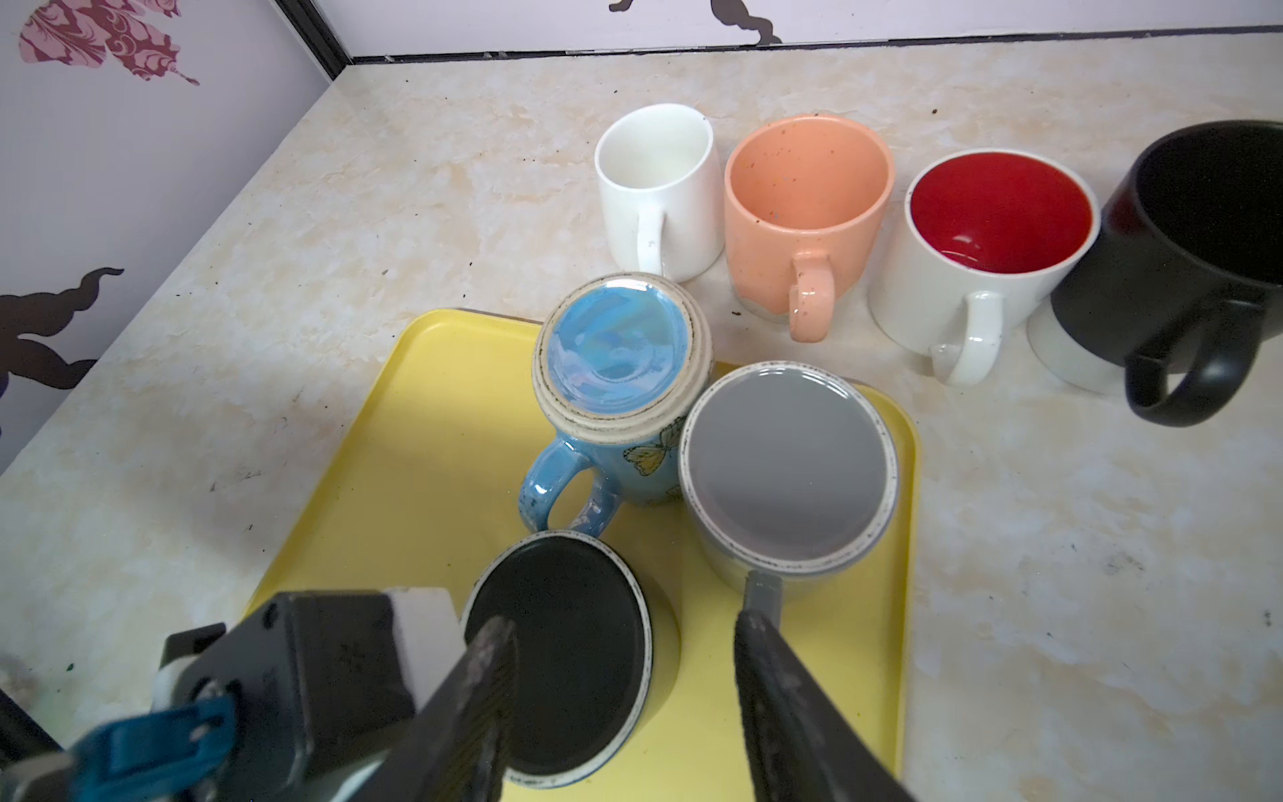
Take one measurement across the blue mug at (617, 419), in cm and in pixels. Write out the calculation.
Physical span: about 13.8 cm
Endpoints: (607, 524), (632, 273)
Span in pixels = sqrt((632 - 607)^2 + (524 - 273)^2) = 252 px
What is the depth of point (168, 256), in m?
0.562
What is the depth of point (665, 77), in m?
0.478
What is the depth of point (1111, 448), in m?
0.242
